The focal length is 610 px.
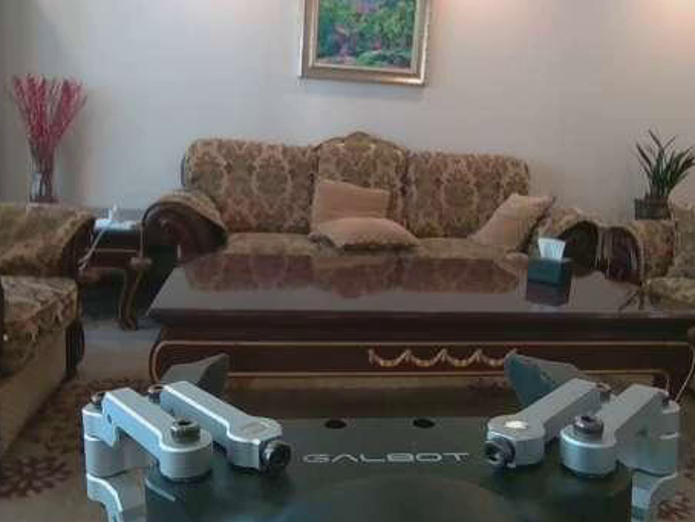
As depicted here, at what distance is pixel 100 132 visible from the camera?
143.12 inches

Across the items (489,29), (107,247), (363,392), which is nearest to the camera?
(363,392)

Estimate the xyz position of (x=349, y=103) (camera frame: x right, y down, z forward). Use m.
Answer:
(0.015, -1.020, 3.843)

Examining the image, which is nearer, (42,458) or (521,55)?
(42,458)

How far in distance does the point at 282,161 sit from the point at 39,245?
1.652 m

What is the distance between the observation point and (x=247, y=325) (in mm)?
1707

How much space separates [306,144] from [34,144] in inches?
63.74

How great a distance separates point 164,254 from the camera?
2.978 m

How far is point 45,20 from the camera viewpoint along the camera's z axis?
136.97 inches

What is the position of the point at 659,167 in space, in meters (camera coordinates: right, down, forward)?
(2.055, -0.618, 3.965)

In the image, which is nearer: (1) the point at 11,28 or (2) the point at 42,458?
(2) the point at 42,458

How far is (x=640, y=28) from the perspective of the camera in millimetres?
4043

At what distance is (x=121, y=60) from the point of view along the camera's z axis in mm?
3584

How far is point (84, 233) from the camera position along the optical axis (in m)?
2.352

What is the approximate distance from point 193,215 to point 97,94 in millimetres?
1323

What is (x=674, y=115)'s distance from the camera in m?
4.189

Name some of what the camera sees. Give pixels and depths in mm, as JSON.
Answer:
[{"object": "table", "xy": [424, 297], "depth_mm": 1936}]

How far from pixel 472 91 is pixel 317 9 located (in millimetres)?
1136
